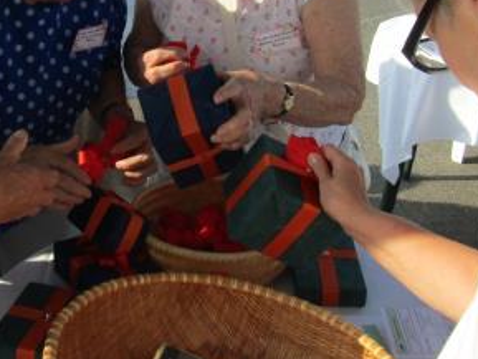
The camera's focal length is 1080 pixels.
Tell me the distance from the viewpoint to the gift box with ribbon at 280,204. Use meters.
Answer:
1.55 m from the camera.
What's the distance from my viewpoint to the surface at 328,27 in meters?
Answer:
The depth is 1.99 m.
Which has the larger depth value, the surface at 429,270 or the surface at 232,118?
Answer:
The surface at 232,118, I'd say.
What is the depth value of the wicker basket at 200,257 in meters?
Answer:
The camera is 1.65 m from the wicker basket at 200,257.
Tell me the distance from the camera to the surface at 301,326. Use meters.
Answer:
Looks like 1.54 m.
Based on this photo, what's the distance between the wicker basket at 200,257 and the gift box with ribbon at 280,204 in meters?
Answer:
I get 0.18 m.
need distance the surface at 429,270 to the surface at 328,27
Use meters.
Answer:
~0.62 m
